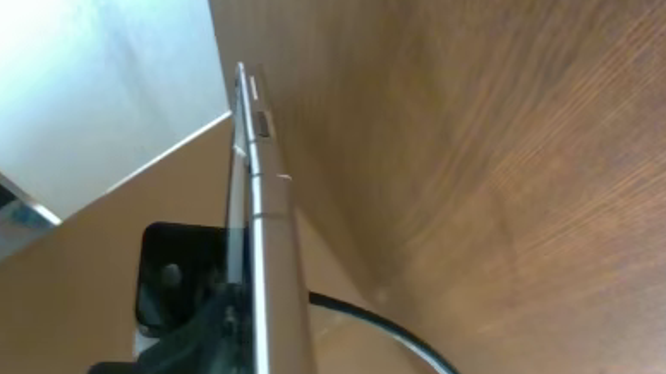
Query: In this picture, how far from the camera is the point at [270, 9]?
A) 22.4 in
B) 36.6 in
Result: A
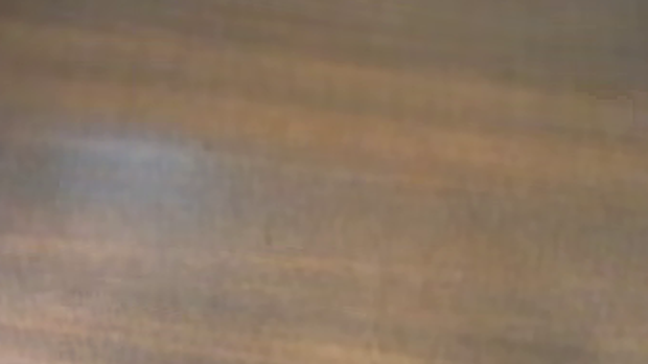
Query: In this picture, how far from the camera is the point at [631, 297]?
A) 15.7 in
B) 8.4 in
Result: A
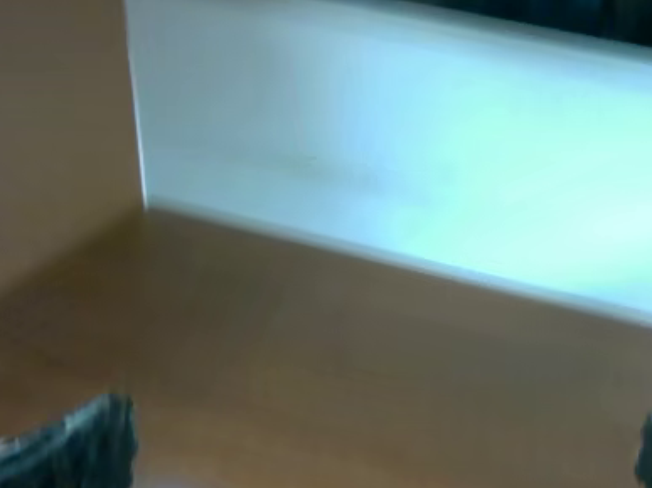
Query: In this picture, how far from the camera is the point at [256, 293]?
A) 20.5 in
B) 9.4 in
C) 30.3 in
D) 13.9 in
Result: C
